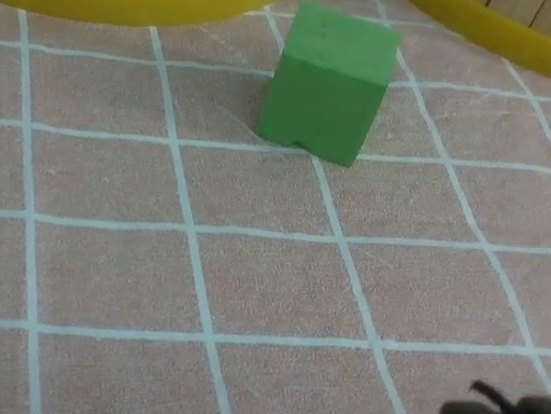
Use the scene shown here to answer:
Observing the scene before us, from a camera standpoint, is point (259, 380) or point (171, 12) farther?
point (171, 12)

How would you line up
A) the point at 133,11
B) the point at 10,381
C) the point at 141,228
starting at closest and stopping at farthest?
the point at 10,381 < the point at 141,228 < the point at 133,11

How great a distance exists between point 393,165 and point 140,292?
0.113 meters

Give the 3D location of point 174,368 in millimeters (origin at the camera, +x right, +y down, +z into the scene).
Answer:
(-26, 41, 248)

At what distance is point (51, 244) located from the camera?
0.264 meters

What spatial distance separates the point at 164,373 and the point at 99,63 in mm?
128

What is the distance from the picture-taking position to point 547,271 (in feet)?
1.055

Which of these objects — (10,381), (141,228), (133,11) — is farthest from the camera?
(133,11)

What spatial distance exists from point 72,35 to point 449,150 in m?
0.137

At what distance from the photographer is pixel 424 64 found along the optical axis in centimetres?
39.0

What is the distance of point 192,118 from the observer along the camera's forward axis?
323mm

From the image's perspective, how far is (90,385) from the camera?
0.772 feet

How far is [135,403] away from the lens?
9.27 inches

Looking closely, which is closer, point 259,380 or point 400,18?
point 259,380

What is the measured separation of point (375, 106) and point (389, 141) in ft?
0.117

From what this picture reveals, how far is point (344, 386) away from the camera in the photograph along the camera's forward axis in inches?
10.30

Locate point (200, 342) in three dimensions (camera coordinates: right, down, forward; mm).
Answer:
(-20, 36, 256)

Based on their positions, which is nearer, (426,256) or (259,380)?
(259,380)

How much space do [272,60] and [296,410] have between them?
0.152 metres

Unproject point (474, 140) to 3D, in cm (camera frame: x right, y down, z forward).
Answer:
(6.9, -2.3, 36.2)

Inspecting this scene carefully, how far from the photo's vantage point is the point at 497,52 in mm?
407

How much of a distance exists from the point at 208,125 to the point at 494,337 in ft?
0.362

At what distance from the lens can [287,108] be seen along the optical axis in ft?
1.045
